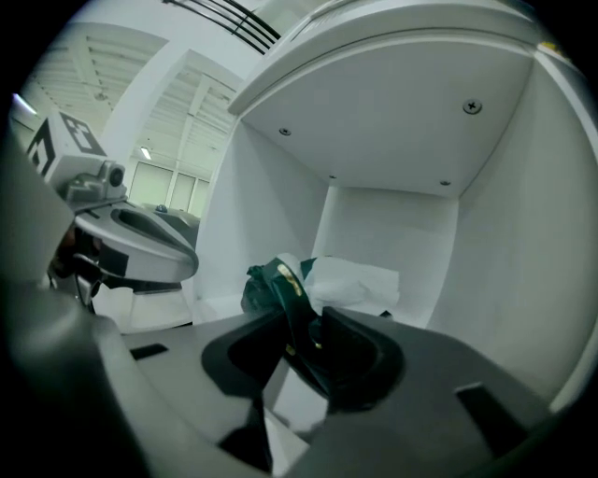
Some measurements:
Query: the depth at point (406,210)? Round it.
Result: ~21 cm.
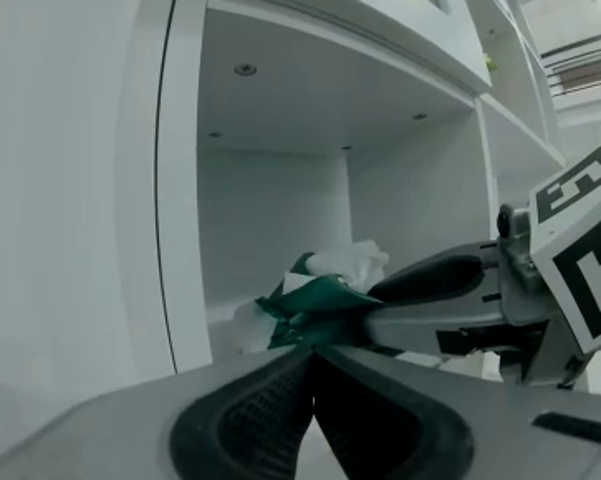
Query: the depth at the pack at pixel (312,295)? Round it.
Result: ~17 cm.
